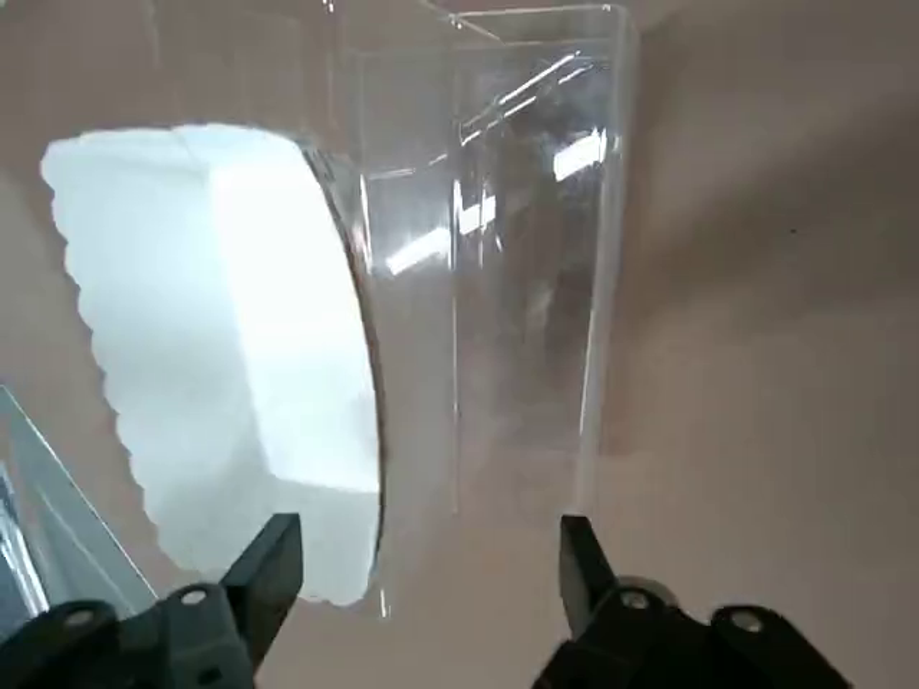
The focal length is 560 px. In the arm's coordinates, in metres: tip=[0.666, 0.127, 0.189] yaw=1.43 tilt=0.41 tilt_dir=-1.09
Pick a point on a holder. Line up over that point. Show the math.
Holder: pixel (217, 359)
Spot straight below the gripper: (558, 335)
Offset right in the picture ≈ -0.116 m
Offset up in the picture ≈ 0.020 m (measured in the arm's xy plane; from this camera angle, the point appears below the landing spot)
Picture right, in the arm's axes = (cos(yaw), sin(yaw)) = (cos(1.43), sin(1.43)) = (0.140, 0.990)
Picture up, in the arm's axes = (-sin(yaw), cos(yaw)) = (-0.990, 0.140)
Move = offset right × picture right + offset up × picture up = -0.116 × (0.140, 0.990) + 0.020 × (-0.990, 0.140) = (-0.036, -0.112) m
Target = tip + move = (0.666, 0.127) + (-0.036, -0.112) = (0.630, 0.015) m
Length of the move = √((-0.036)² + (-0.112)²) = 0.118 m
Lined up before the move (within 0.02 m)? 0.118 ≥ 0.02, so no
